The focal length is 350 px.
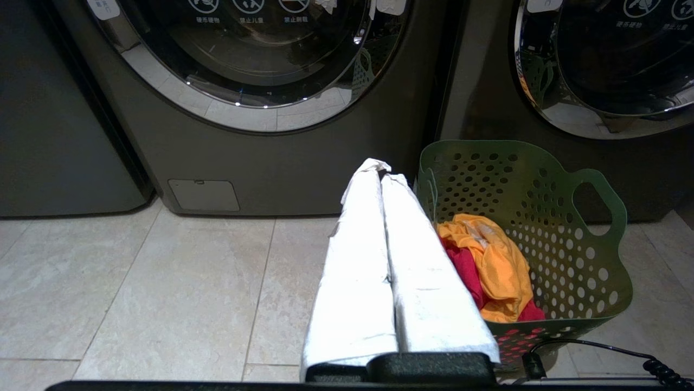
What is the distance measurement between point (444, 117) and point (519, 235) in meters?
0.307

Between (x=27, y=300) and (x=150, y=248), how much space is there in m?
0.267

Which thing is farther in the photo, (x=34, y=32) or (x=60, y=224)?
(x=60, y=224)

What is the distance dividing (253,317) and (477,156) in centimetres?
58.9

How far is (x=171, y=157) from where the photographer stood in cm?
79.6

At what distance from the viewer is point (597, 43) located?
1.965 ft

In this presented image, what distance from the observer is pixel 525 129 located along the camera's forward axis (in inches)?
28.85

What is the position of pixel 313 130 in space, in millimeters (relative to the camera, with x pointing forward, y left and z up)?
(749, 71, 145)

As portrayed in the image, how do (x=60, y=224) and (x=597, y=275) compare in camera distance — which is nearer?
(x=597, y=275)

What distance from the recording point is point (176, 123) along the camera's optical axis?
0.730m

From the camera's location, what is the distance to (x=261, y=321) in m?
0.762

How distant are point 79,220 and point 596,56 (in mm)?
1252

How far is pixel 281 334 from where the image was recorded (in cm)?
74.4

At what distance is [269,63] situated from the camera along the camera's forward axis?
2.141ft

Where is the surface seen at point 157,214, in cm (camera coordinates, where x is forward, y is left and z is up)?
(97.0, 52.2, -4.3)

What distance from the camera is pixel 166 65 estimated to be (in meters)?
0.635

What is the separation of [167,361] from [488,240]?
2.273 ft

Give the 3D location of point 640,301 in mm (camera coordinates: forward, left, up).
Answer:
(803, -676, -238)

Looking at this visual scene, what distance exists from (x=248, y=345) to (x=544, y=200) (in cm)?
66.4

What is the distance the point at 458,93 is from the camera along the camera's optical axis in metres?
0.707
